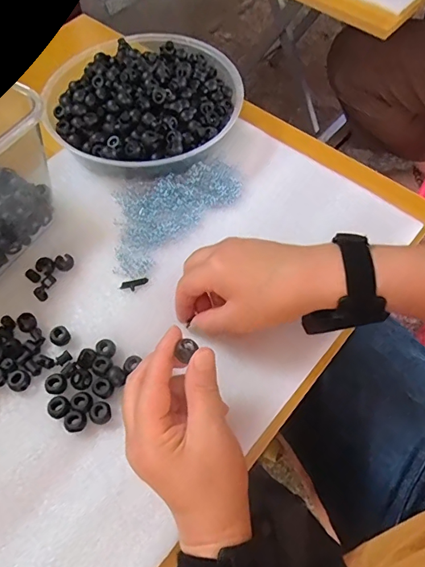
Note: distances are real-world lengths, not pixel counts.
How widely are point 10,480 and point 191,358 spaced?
0.581 feet

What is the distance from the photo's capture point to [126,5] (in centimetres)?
146.4

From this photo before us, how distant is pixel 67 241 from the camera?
45.4cm

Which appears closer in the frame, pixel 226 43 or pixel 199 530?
pixel 199 530

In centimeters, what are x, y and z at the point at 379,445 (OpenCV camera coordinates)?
(15.9, 15.4, 42.7)

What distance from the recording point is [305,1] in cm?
70.0

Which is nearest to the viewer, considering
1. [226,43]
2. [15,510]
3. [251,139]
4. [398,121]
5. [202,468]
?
[202,468]

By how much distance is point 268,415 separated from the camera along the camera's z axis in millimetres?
374

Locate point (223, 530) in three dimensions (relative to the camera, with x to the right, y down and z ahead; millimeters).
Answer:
(7, 158, 287)

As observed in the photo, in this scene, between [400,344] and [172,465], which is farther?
[400,344]

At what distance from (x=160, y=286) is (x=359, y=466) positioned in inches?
10.31

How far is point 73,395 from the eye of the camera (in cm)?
37.3

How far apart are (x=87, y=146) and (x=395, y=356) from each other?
388mm

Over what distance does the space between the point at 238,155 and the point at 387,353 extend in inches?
10.59

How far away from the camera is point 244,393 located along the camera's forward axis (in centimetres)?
38.1

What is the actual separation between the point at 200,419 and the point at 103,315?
0.537 ft

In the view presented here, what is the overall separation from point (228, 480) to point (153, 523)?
84mm

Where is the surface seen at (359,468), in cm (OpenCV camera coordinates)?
(14.3, 18.0, 43.7)

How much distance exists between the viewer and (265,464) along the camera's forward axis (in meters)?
0.784

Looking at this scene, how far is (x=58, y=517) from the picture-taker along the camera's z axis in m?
0.337

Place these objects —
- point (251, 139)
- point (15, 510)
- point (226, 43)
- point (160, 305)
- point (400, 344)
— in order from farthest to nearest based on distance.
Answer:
point (226, 43) → point (251, 139) → point (400, 344) → point (160, 305) → point (15, 510)

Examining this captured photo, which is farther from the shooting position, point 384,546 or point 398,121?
point 398,121

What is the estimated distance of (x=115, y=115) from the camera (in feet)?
1.592
